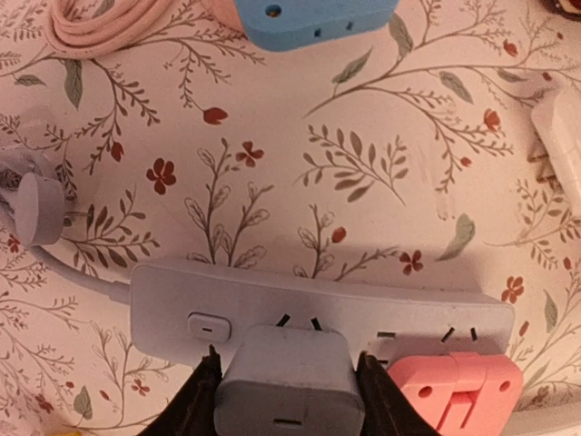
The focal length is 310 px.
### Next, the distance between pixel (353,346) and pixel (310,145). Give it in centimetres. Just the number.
9.0

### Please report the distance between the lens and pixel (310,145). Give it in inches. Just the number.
5.5

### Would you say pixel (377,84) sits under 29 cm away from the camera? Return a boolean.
true

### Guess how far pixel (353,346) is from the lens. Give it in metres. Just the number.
0.113

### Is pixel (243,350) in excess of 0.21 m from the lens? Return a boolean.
false

